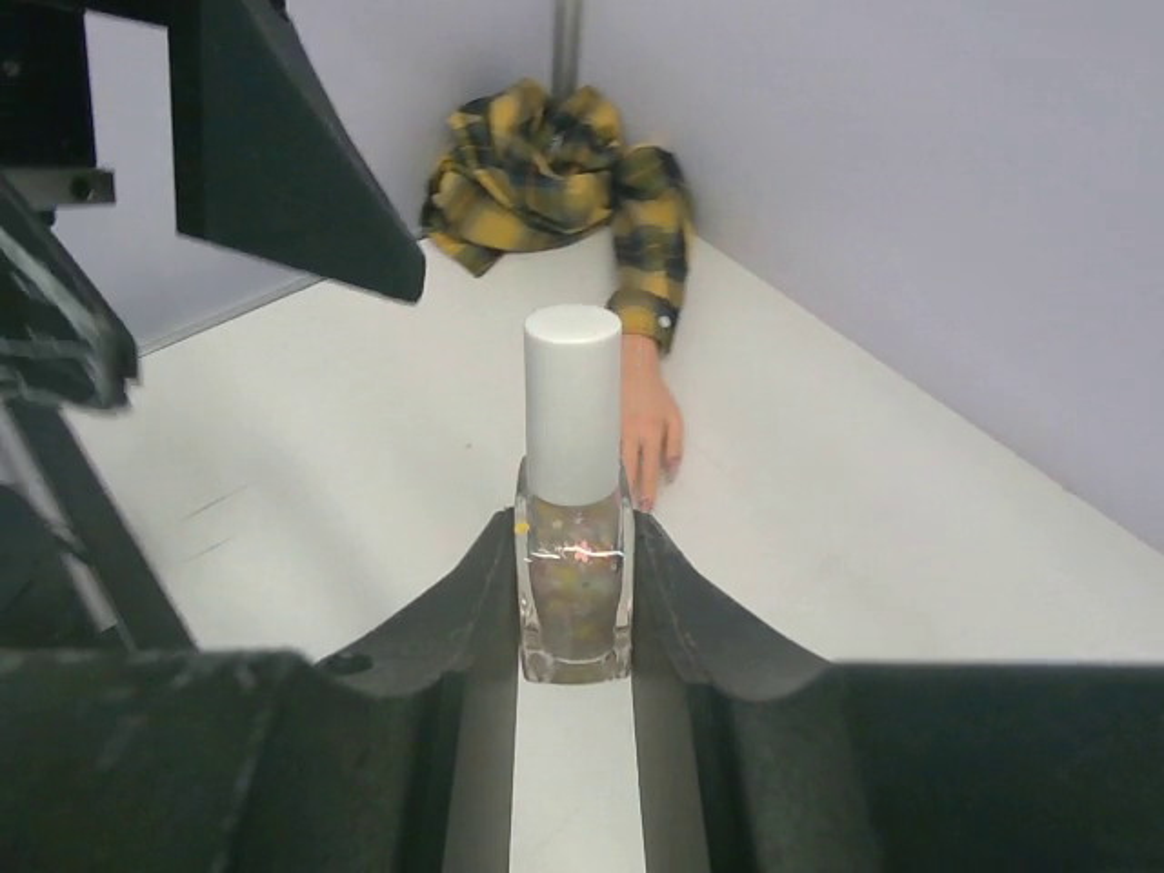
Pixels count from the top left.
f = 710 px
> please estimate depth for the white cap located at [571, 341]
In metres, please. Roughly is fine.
Depth: 0.11 metres.
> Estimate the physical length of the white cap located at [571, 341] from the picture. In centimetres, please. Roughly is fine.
3 centimetres or so.
